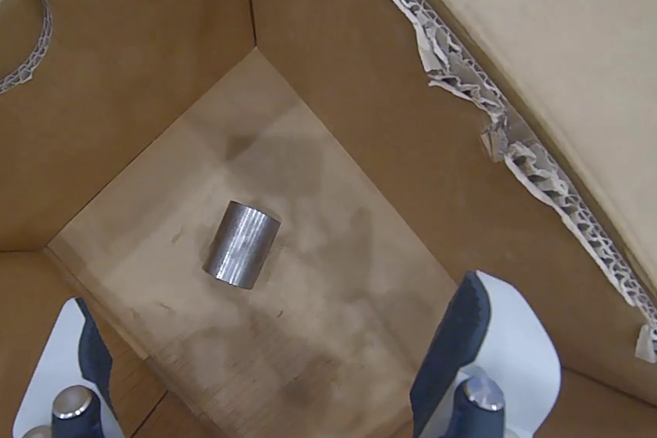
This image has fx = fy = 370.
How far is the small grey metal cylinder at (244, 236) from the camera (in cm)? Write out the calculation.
Physical size ~ 5.3 cm
Edge pixels: (225, 282), (257, 208)
Apparent size = sqrt((257 - 225)**2 + (282 - 208)**2) = 81 px
Depth = focal length * physical size / apparent size = 370 * 5.3 / 81 = 24.2 cm
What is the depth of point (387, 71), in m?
0.155
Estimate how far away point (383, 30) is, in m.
0.135
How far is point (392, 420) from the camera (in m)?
0.283
